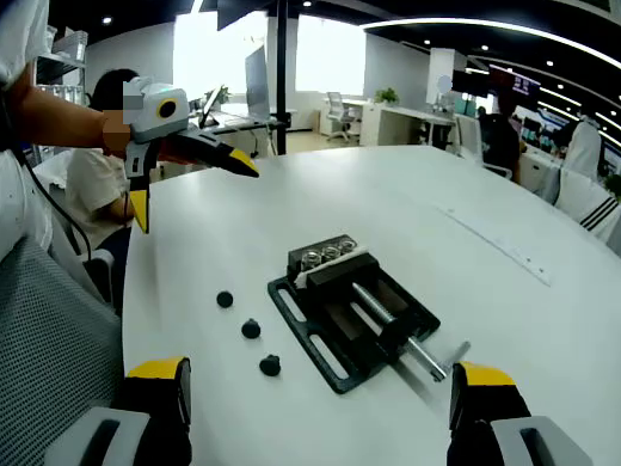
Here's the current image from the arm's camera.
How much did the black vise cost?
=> Can't tell from the photo.
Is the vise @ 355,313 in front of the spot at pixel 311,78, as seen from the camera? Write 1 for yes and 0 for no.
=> 1
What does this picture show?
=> A black vise sits on a white table in an office, with three small black pieces beside it and yellow-tipped gripper fingers around it.
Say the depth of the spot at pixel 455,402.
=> 0.069 metres.
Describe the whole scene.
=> A large white table holds a black vise clamping a dark block with three round metal parts, and three small black pieces lie in a row next to it. Gripper fingers with yellow tips show at the bottom edge, and someone at the left holds another gripper with yellow tips. Behind the table is an office with desks, chairs, monitors, plants and people, under a dark ceiling with curved strip lights.
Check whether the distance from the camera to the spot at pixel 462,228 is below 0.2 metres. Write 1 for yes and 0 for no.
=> 0
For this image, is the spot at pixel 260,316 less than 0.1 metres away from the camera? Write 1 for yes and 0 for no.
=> 0
